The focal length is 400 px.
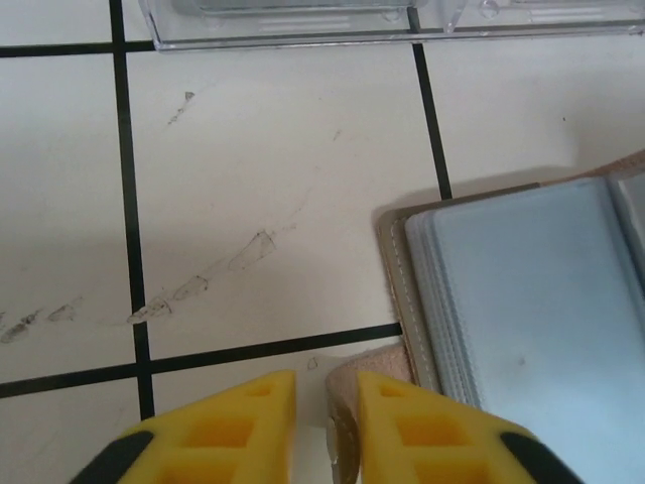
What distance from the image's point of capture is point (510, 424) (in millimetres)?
66

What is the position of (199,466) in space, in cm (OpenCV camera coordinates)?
(-1.8, 3.2, 5.8)

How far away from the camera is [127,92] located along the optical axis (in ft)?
0.406

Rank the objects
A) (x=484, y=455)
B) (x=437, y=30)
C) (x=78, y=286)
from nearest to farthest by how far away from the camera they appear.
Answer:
(x=484, y=455)
(x=78, y=286)
(x=437, y=30)

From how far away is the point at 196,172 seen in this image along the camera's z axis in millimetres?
123

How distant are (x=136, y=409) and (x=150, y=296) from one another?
0.103 feet

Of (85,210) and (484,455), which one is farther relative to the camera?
(85,210)

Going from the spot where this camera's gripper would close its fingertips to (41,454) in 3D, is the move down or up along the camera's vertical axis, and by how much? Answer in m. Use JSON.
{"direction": "down", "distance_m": 0.022}

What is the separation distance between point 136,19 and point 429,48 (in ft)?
0.324

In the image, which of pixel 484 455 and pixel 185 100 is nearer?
pixel 484 455

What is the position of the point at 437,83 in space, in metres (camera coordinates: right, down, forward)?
(0.041, -0.056, 0.138)

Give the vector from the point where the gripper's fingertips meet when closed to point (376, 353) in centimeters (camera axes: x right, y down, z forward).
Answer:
(1.6, -0.1, 2.7)

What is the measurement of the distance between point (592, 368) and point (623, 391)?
0.48 inches

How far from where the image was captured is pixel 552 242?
12.3 centimetres

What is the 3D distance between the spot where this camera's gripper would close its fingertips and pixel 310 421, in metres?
0.027

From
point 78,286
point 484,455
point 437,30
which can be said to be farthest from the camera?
point 437,30

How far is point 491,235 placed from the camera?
120 millimetres

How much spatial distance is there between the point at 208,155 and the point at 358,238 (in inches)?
2.11

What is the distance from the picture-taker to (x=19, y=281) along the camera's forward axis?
0.112 metres

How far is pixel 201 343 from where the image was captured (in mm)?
116

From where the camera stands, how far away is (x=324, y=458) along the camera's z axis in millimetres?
113

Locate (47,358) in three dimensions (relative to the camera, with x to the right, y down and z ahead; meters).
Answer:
(-0.076, 0.032, 0.110)

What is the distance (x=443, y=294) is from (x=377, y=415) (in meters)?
0.056

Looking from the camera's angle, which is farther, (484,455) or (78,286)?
(78,286)

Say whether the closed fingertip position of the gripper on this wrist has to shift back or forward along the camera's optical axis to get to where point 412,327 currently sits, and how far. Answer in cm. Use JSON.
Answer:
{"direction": "forward", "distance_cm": 2.6}

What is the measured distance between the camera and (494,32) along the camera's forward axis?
0.471 ft

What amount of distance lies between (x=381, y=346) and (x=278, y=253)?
4.2 cm
